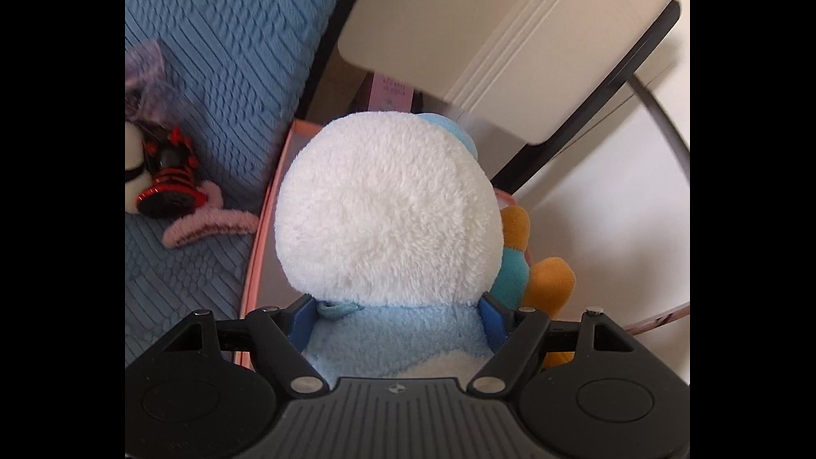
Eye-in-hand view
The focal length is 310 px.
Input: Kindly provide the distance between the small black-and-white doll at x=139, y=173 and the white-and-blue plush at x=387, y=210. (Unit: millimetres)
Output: 297
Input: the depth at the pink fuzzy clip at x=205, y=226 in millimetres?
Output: 286
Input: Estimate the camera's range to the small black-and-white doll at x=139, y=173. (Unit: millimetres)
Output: 228
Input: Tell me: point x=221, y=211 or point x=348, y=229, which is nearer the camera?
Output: point x=348, y=229
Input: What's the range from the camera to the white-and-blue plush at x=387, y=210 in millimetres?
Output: 118
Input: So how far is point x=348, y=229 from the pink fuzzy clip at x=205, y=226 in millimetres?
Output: 259
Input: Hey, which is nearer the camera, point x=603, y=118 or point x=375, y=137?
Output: point x=375, y=137
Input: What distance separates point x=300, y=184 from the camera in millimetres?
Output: 122
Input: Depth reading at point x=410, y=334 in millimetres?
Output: 114
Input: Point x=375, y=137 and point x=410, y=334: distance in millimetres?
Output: 79
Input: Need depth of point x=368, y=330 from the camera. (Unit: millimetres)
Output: 116
